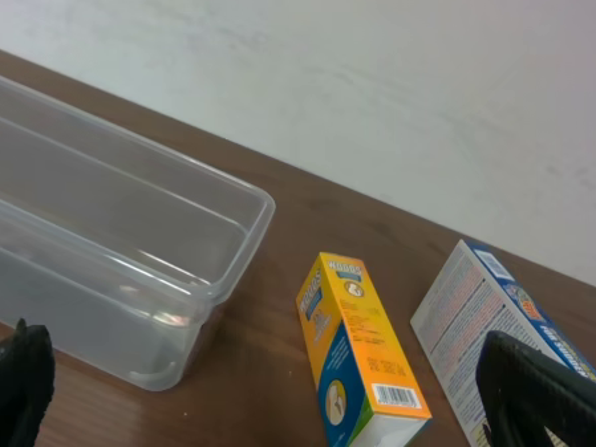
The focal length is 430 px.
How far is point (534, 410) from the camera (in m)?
0.076
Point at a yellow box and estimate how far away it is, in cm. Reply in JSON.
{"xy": [361, 348], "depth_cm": 27.2}
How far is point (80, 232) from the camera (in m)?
0.370
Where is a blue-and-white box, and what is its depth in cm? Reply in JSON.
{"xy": [463, 311], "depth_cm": 33.5}
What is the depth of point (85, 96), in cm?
58.9
